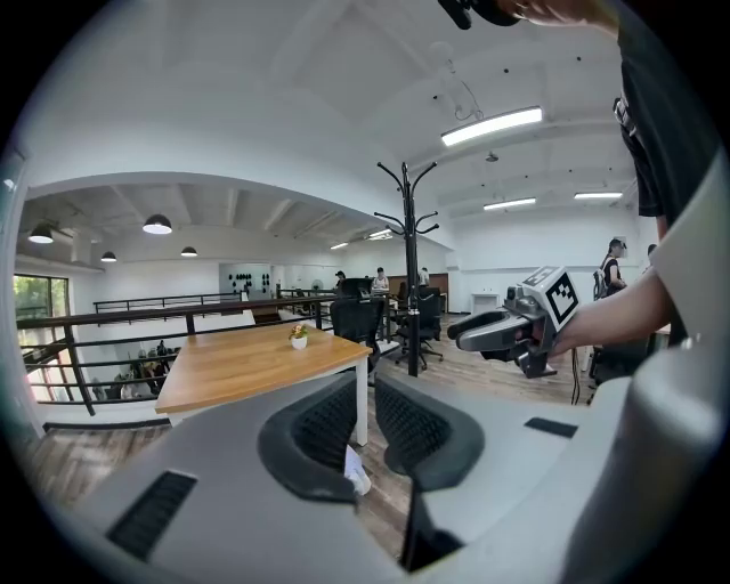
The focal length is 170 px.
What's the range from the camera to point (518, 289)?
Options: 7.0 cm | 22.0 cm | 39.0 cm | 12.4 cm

22.0 cm

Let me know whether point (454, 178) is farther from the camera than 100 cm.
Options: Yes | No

Yes

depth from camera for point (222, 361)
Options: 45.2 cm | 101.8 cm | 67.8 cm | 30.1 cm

67.8 cm

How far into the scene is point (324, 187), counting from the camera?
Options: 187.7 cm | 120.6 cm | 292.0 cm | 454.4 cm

187.7 cm

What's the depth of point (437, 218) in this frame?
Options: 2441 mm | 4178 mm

4178 mm

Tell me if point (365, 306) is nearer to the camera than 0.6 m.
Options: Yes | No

No

